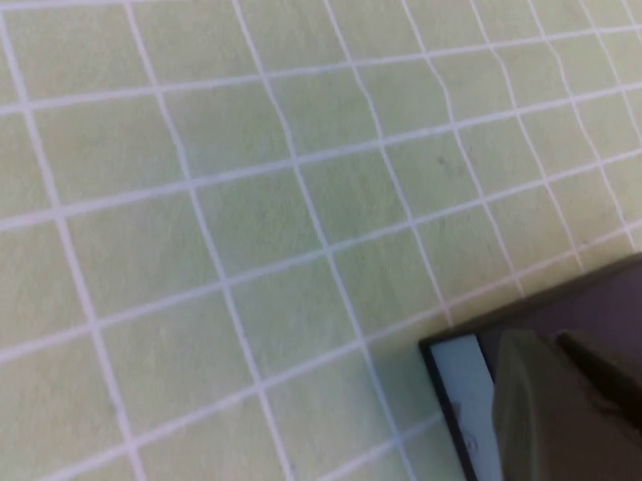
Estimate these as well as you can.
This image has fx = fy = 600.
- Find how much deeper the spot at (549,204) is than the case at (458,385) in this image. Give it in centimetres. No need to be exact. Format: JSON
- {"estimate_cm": 7}
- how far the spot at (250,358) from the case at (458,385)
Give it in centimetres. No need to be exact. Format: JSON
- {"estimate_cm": 9}
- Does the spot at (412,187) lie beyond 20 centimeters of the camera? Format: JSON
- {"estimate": true}
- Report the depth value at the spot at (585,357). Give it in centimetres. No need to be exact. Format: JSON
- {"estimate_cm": 10}
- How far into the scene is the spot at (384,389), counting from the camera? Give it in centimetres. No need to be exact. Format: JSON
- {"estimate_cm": 25}
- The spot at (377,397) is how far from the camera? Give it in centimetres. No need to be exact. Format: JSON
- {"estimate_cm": 25}
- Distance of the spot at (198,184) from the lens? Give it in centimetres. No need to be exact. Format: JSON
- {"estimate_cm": 24}
